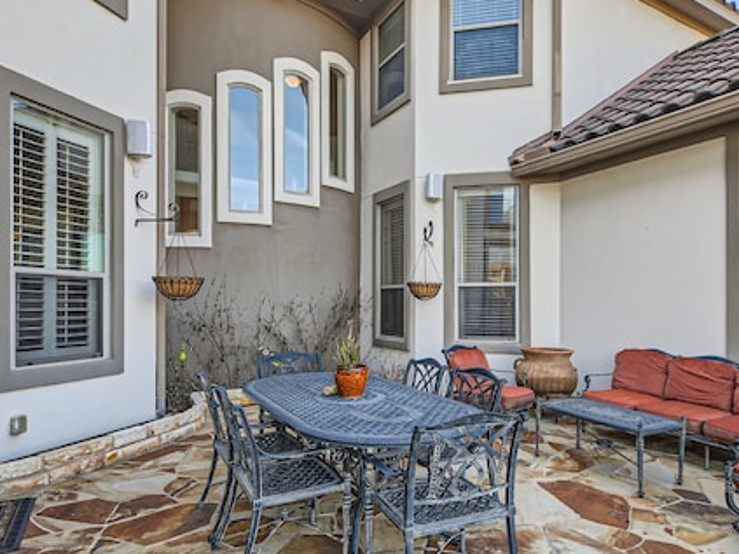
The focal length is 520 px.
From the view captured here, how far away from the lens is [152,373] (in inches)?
222

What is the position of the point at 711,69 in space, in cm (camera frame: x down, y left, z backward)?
(-215, -354, -504)

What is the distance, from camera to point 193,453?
496 centimetres

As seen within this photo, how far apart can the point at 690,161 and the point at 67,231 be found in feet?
19.5

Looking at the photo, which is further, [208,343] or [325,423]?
[208,343]

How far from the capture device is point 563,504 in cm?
347

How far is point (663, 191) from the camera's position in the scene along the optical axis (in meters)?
5.18

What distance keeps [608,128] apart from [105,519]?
5.53m

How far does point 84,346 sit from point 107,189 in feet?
4.90

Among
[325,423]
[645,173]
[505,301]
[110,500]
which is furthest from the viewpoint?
[505,301]

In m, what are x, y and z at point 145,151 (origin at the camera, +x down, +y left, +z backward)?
(-1.21, 2.14, -5.46)

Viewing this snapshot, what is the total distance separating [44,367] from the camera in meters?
4.58

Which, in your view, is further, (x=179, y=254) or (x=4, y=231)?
(x=179, y=254)

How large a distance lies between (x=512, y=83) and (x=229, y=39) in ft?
12.4

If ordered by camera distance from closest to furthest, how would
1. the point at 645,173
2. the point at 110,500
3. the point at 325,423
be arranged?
the point at 325,423
the point at 110,500
the point at 645,173

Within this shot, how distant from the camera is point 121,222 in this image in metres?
5.34

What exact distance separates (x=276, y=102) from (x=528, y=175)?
11.8 feet

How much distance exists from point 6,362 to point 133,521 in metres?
1.75

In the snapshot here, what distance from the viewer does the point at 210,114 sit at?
7.22 m

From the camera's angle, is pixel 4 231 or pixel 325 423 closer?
pixel 325 423

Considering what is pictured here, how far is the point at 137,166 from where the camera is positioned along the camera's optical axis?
5.56 m

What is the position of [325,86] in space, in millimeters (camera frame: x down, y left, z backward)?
(-2772, 588, -7877)

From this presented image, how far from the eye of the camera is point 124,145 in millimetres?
5459
